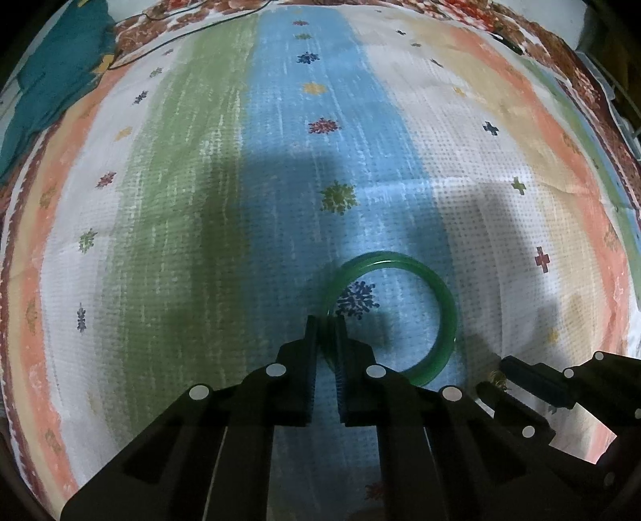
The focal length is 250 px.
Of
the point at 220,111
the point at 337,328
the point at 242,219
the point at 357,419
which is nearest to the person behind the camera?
the point at 357,419

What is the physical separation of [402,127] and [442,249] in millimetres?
93

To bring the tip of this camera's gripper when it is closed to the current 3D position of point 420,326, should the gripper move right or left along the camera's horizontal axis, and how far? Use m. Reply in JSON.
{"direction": "right", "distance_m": 0.049}

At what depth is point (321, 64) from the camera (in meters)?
0.174

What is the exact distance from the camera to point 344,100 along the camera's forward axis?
0.158 meters

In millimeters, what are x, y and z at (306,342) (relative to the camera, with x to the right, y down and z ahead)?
(-7, 32, 97)

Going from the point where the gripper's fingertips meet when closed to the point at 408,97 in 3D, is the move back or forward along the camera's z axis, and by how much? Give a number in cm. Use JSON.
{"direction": "forward", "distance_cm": 3.0}

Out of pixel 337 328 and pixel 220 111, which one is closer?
pixel 337 328

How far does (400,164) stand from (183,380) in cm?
17.8

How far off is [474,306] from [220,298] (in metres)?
0.140

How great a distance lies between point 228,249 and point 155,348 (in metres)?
0.072

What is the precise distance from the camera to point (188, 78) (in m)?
0.170

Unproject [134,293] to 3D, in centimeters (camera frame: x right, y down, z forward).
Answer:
(-11.4, 1.8, 11.5)

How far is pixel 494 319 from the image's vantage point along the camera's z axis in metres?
0.117

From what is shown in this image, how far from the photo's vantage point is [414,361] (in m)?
0.114

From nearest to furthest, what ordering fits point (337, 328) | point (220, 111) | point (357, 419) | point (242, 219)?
point (357, 419) → point (337, 328) → point (242, 219) → point (220, 111)

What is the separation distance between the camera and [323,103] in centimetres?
15.7

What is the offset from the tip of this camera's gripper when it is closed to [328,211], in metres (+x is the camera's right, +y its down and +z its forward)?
(0.002, -0.064, 0.003)

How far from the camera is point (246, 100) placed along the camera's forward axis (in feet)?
0.519

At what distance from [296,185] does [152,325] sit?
0.117m

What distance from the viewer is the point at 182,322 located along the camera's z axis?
0.114 meters

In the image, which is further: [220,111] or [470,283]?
[220,111]

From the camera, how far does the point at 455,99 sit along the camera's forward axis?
164mm

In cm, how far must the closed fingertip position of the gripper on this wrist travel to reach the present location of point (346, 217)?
6.1

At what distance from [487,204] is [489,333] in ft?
0.272

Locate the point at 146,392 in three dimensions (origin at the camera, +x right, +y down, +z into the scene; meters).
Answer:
(-0.101, 0.072, 0.098)

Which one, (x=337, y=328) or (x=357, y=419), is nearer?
(x=357, y=419)
